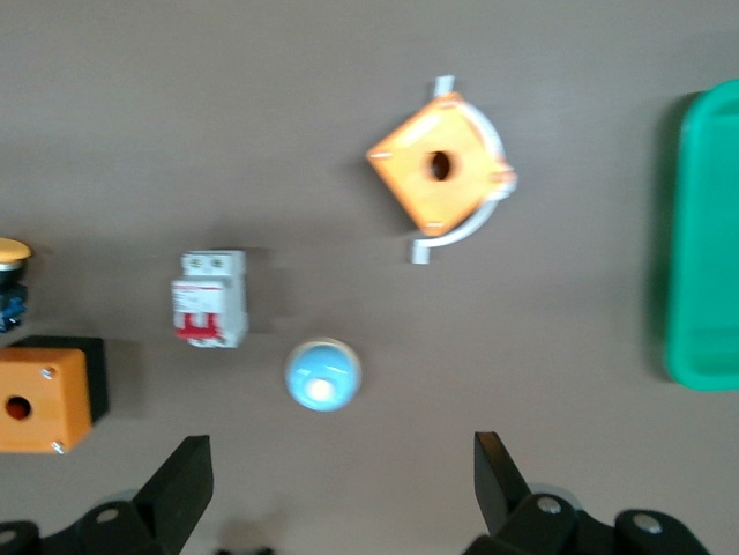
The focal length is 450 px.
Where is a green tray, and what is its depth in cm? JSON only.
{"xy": [704, 280], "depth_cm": 40.8}
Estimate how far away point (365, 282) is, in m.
0.404
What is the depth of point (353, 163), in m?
0.381
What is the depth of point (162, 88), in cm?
36.6
